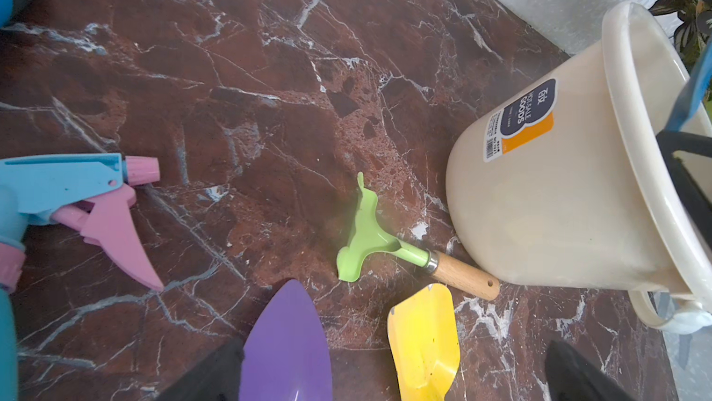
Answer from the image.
To center the pink-and-blue spray bottle near <33, 190> on the tool axis, the gripper moves 16.6 centimeters left and 1.8 centimeters up.
To line up with the purple trowel near <285, 399>, the gripper must shift left.
The sideways correction needed to align the end effector with the yellow shovel near <422, 335> is 2.6 centimeters right.
Measured at the fingertips, my distance to the cream bucket near <566, 208> is 16.9 centimeters.
Along the tool axis, the yellow shovel near <422, 335> sits beyond the tool tip by 11.4 centimeters.
In this image, the depth of the pink-and-blue spray bottle near <33, 190> is roughly 14.6 centimeters.
